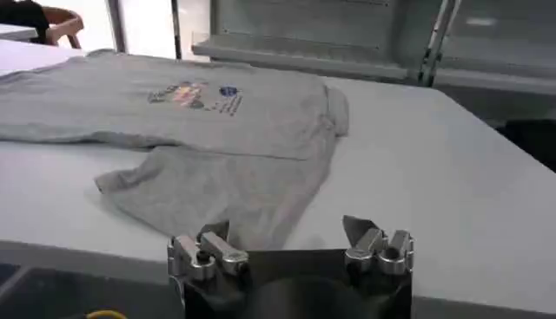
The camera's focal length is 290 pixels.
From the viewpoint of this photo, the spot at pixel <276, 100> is 51.1 centimeters away.
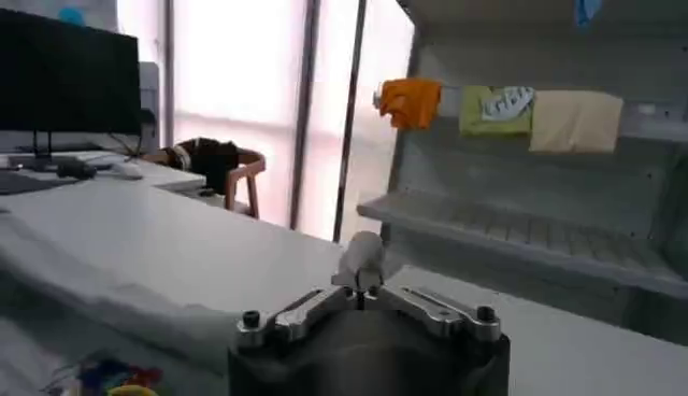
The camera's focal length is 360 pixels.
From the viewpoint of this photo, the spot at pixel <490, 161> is 135.0 centimeters away.
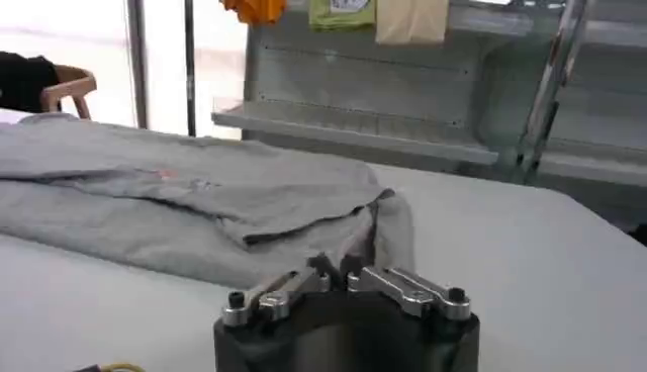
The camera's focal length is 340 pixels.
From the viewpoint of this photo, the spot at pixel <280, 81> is 137.9 centimeters away.
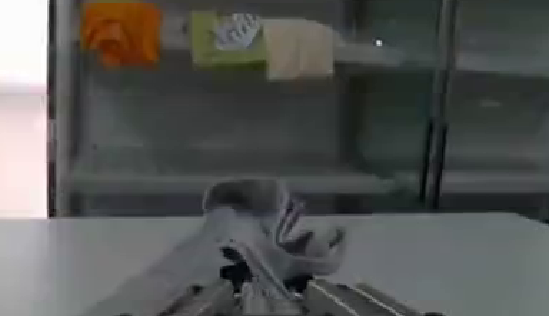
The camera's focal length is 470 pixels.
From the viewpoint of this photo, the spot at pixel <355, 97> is 164.7 centimeters away.
